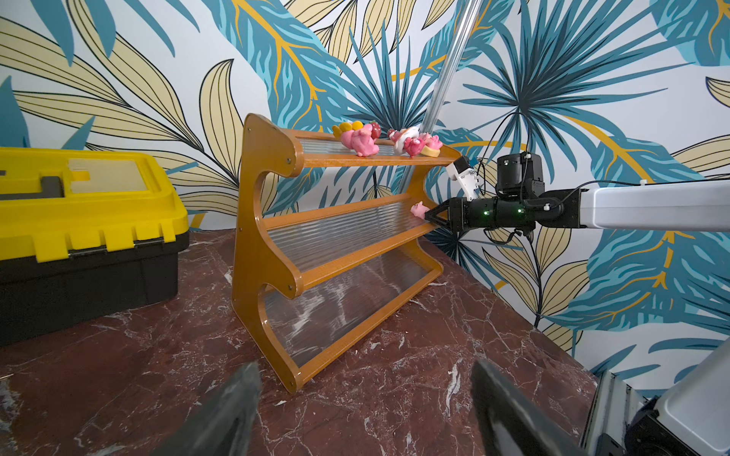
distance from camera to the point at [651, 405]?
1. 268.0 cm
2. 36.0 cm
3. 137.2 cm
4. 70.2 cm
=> 2.
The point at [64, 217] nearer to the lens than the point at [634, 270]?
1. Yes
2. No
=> 1.
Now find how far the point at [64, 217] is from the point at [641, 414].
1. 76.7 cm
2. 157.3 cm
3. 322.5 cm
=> 1.
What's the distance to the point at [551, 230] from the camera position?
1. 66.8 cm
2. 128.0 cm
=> 1.
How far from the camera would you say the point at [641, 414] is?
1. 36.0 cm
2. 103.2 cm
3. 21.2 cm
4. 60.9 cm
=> 1.
